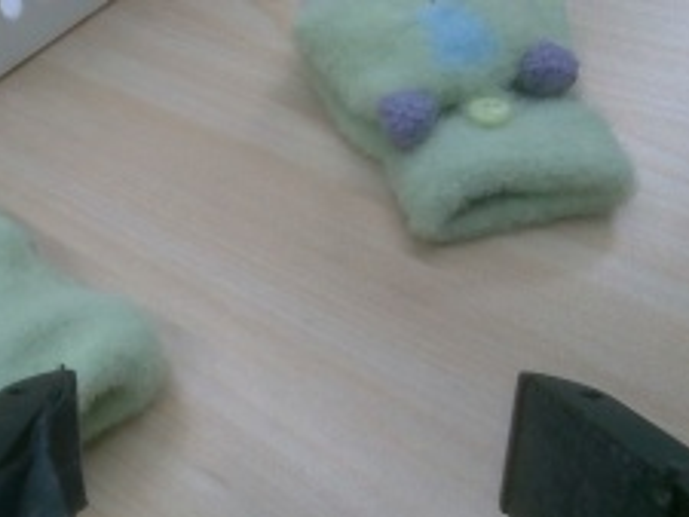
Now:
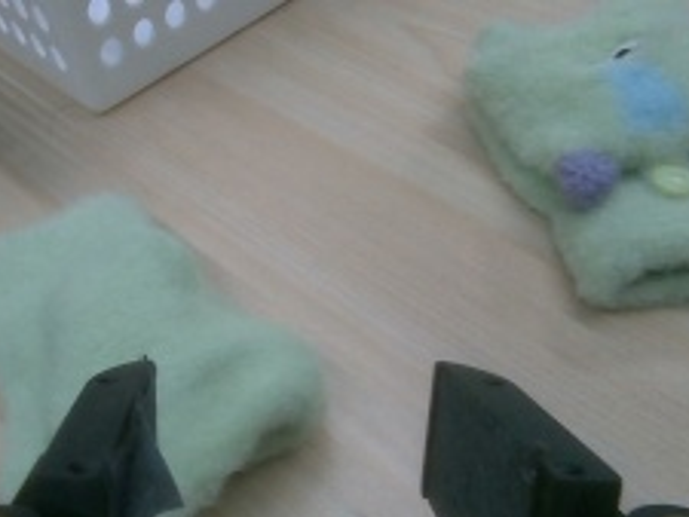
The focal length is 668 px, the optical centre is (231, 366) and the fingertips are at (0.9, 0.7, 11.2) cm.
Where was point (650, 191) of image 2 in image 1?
[469, 123]
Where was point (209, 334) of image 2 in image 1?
[33, 308]
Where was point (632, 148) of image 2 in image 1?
[447, 84]
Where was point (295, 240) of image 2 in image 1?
[142, 213]
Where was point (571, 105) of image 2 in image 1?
[388, 50]
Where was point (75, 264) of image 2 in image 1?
out of view
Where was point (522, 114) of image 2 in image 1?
[346, 64]
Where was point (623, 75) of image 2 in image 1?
[433, 16]
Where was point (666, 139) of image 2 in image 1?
[477, 72]
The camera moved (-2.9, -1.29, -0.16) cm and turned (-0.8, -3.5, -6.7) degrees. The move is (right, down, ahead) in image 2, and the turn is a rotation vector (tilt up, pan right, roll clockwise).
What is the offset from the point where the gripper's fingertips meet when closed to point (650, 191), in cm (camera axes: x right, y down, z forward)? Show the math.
Same point in image 1: (469, 123)
Lens distortion: small
Without the rotation = (469, 123) rotated by (0.8, 3.5, 6.7) degrees = (546, 139)
Disparity in x = 546 - 650 = -104 px
Pixels from centre = 546 - 231 = 315 px
Depth = (focal length × move right - pixels from centre × move ahead) / disparity = (668 × (-2.9) - 315 × (-0.16)) / (-104) = (-1937.2 - (-50.4)) / (-104) = -1886.8 / (-104) = 18.1 cm
Right of the camera = (x - centre x) × depth / focal length = (650 - 231) × 18.1 / 668 = 11.4 cm
Down from the camera = (y - centre y) × depth / focal length = (191 - 366) × 18.1 / 668 = -4.7 cm
From the fingertips = (right, down, depth) - fingertips = (11.4, -4.7, 18.1) - (0.9, 0.7, 11.2) = (10.5, -5.4, 6.9) cm
If I closed now, would that point be between the fingertips? no
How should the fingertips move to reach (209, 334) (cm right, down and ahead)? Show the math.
Same point in image 1: (33, 308)
Lens distortion: small
Without the rotation = (33, 308) rotated by (0.8, 3.5, 6.7) degrees = (85, 280)
Disparity in x = 85 - 209 = -124 px
Pixels from centre = 85 - 231 = -146 px
Depth = (focal length × move right - pixels from centre × move ahead) / disparity = (668 × (-2.9) - (-146) × (-0.16)) / (-124) = (-1937.2 - 23.36) / (-124) = -1960.56 / (-124) = 15.8 cm
Right of the camera = (x - centre x) × depth / focal length = (209 - 231) × 15.8 / 668 = -0.5 cm
Down from the camera = (y - centre y) × depth / focal length = (334 - 366) × 15.8 / 668 = -0.8 cm
From the fingertips = (right, down, depth) - fingertips = (-0.5, -0.8, 15.8) - (0.9, 0.7, 11.2) = (-1.4, -1.5, 4.6) cm
If I closed now, would that point be between the fingertips? no
